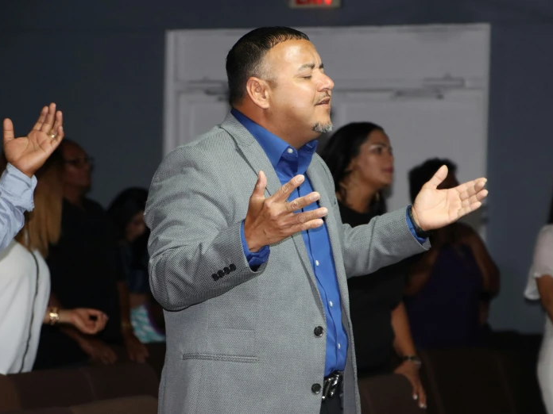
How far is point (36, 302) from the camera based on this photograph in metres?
6.02

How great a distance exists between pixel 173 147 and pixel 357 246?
27.5 feet

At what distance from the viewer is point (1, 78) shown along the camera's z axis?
13506mm

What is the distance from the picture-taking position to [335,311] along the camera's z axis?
13.7ft

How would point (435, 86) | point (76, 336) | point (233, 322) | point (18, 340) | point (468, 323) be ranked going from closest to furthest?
point (233, 322) < point (18, 340) < point (76, 336) < point (468, 323) < point (435, 86)

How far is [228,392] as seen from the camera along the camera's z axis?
3797 mm

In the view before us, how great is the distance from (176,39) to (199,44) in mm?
198

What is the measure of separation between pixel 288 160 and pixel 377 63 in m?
8.11

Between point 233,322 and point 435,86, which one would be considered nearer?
point 233,322

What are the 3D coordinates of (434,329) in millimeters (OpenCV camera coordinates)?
(794, 618, 9101)

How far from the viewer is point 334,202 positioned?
4523mm

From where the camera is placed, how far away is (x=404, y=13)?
12.2 meters

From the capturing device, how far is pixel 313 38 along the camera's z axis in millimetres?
12444

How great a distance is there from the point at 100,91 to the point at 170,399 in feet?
31.0

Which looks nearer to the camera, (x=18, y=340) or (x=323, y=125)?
(x=323, y=125)

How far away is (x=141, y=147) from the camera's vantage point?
13073mm

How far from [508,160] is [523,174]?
14cm

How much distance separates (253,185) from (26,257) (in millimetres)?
2152

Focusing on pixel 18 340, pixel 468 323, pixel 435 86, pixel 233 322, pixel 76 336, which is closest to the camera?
pixel 233 322

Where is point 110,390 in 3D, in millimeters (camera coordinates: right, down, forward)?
(-559, 621, 6100)

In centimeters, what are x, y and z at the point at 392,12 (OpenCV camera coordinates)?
(79, -132, 1224)

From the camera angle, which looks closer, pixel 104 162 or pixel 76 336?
pixel 76 336

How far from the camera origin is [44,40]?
13.3 m
